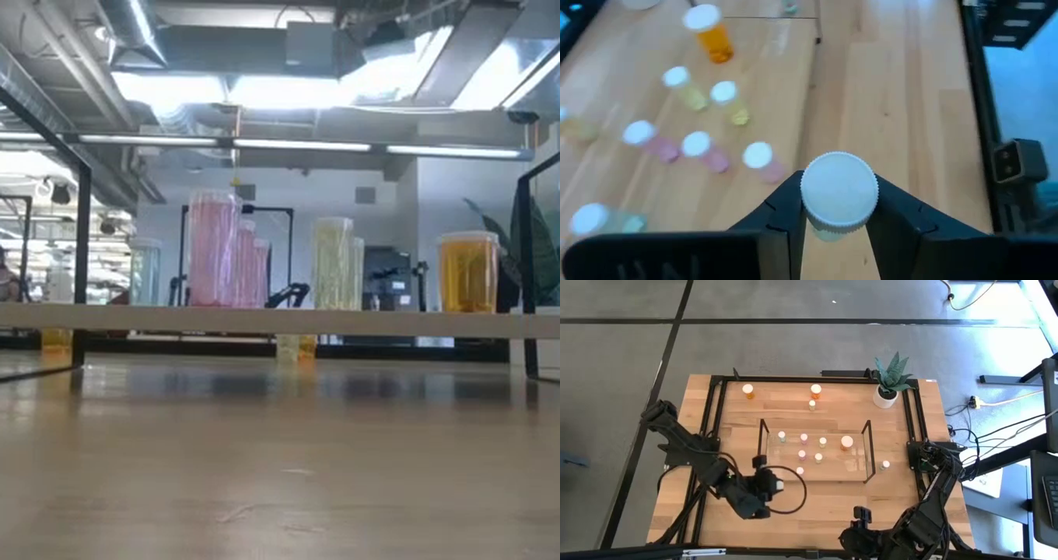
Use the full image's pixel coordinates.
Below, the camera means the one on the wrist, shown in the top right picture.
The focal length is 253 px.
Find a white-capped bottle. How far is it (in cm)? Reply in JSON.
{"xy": [838, 190], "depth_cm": 8.6}
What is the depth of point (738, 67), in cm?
36.6
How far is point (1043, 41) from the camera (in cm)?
142.0
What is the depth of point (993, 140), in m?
0.336
